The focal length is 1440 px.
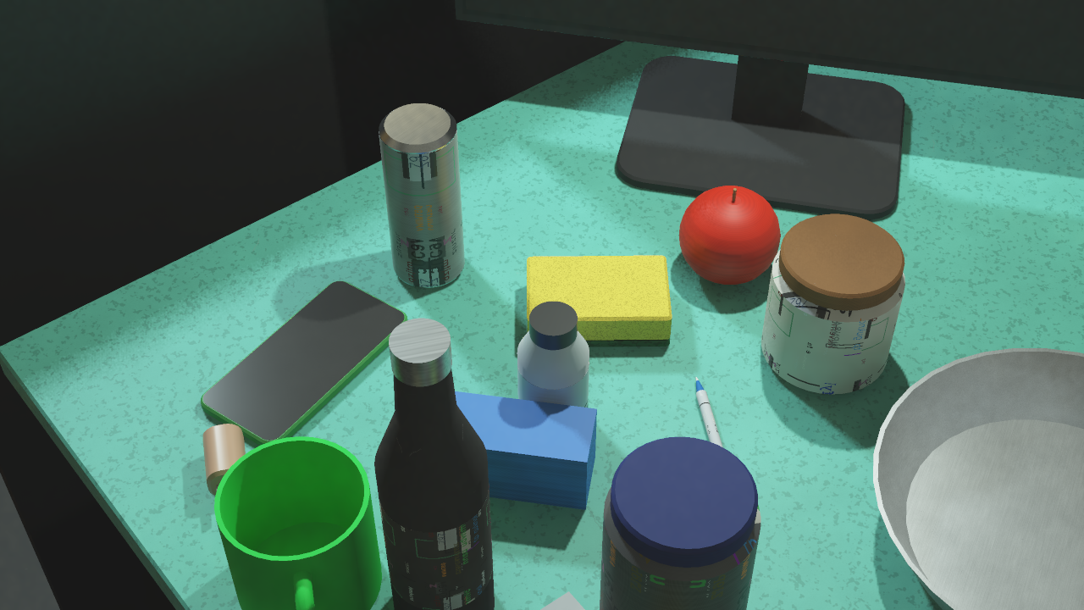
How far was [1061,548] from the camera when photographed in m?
0.885

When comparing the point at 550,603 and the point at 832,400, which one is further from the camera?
the point at 832,400

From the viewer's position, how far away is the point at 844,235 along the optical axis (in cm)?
94.9

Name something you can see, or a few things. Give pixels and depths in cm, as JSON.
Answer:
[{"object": "bottle", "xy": [554, 357], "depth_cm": 89.3}, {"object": "block", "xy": [534, 448], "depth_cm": 88.5}]

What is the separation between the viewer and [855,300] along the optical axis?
912 millimetres

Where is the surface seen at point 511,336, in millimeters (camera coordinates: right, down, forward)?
(-21, 22, 1018)

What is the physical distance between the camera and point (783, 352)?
96.6 centimetres

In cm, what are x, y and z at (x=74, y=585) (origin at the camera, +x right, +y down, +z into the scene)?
(-45.8, 27.5, 141.1)

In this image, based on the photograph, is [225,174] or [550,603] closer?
[550,603]

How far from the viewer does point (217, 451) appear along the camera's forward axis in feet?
2.992

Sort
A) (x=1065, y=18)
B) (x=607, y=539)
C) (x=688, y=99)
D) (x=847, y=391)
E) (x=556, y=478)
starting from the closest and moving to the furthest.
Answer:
1. (x=607, y=539)
2. (x=556, y=478)
3. (x=847, y=391)
4. (x=1065, y=18)
5. (x=688, y=99)

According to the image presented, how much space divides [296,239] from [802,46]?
16.21 inches

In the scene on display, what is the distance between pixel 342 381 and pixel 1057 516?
0.472m

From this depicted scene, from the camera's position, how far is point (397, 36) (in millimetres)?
1273

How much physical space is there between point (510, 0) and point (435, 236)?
0.228 metres

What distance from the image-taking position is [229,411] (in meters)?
0.960

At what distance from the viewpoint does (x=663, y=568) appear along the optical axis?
718 mm

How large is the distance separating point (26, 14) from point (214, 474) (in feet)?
1.232
